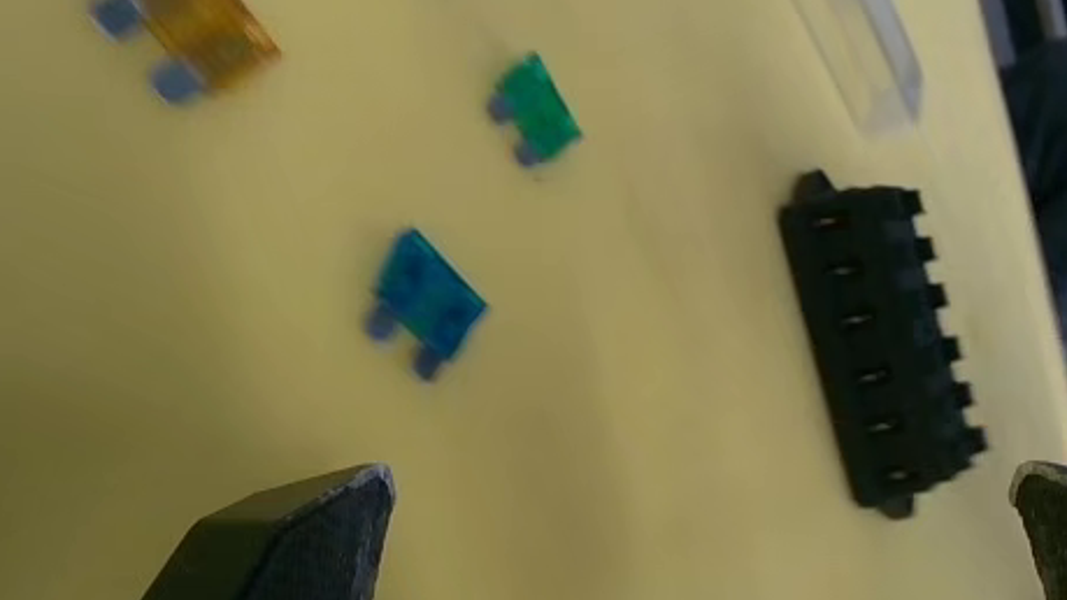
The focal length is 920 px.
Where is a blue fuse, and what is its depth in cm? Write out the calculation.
Pixel: (421, 296)
Edges: (381, 272), (464, 339)
Span in the image = √((464 - 381)² + (339 - 272)²) = 107 px
Physical span ≈ 1.6 cm
Distance from the camera = focal length × physical span / span in the image = 920 × 1.6 / 107 = 13.8 cm
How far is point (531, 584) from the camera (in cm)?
14.9
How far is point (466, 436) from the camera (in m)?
0.146
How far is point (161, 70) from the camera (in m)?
0.116
